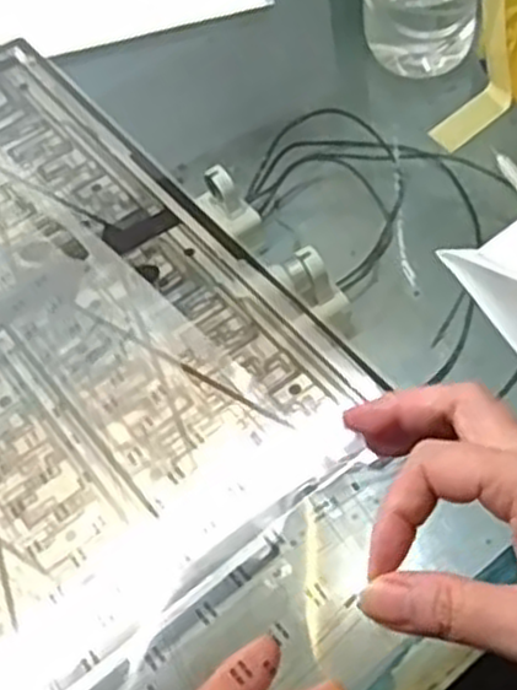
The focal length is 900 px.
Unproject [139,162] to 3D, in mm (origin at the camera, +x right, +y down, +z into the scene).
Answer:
(-62, -99, 494)

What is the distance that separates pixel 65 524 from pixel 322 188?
0.385 metres

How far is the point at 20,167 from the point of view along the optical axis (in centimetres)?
50.6

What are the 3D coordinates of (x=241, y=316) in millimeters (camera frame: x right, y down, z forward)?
(-6, -14, 425)

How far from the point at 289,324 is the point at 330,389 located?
4.0 centimetres

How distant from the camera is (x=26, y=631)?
353 millimetres

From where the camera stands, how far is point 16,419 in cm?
41.1

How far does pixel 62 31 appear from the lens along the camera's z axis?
0.571 meters

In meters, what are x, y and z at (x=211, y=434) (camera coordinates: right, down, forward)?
(-0.018, 0.037, 0.391)

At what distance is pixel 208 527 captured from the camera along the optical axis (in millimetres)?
368

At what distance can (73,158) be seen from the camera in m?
0.503

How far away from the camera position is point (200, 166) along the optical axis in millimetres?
733

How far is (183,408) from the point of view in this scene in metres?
0.401

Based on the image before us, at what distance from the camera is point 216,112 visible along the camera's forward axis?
80.8cm
